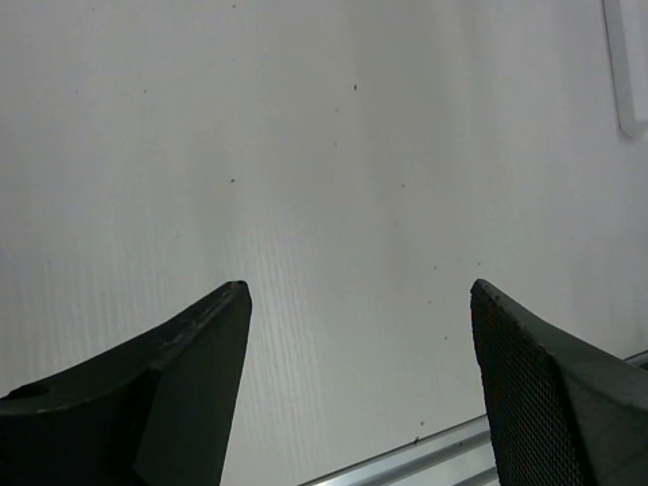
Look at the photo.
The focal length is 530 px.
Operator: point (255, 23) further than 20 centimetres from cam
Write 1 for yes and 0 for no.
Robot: 1
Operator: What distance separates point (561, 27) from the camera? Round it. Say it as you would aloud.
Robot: fifty centimetres
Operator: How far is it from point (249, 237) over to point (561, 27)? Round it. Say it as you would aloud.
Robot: thirty-eight centimetres
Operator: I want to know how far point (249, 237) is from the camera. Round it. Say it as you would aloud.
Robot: thirty-three centimetres
